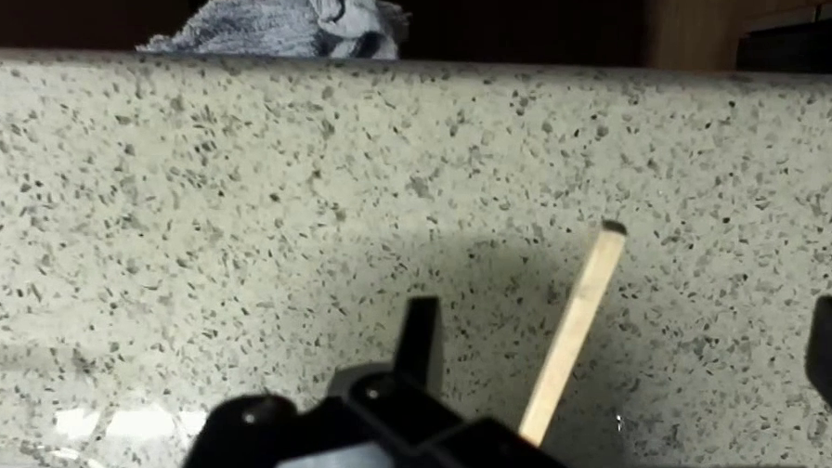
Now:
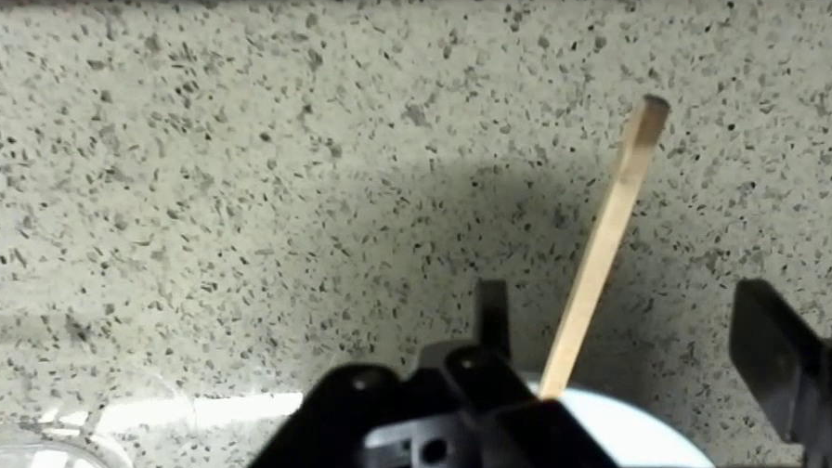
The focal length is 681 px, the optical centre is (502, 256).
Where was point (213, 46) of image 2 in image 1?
[233, 110]
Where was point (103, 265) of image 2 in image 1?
[112, 305]
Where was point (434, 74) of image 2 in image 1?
[439, 150]
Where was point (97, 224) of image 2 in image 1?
[110, 266]
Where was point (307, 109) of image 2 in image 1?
[317, 174]
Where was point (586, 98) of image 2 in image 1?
[585, 183]
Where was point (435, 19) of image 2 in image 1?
[444, 99]
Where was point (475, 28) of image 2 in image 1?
[482, 110]
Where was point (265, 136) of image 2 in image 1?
[274, 197]
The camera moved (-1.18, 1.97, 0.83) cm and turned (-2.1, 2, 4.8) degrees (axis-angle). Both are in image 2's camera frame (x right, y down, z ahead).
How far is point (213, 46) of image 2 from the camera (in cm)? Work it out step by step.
Same point in image 1: (233, 110)
Lens distortion: small
Without the rotation = (233, 110) rotated by (2.1, -2, -4.8) degrees = (190, 106)
Shift in y = 106 - 46 = 60 px
Pixels from centre = 106 - 256 = -150 px
Depth = (focal length · move down - pixels from centre · move ahead) / shift = (681 · 1.97 - (-150) · 0.83) / 60 = (1341.57 - (-124.5)) / 60 = 1466.07 / 60 = 24.4 cm
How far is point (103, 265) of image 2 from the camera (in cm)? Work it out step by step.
Same point in image 1: (112, 305)
Lens distortion: small
Without the rotation = (112, 305) rotated by (2.1, -2, -4.8) degrees = (86, 315)
Shift in y = 315 - 265 = 50 px
Pixels from centre = 315 - 256 = 59 px
Depth = (focal length · move down - pixels from centre · move ahead) / shift = (681 · 1.97 - 59 · 0.83) / 50 = (1341.57 - 48.97) / 50 = 1292.6 / 50 = 25.9 cm
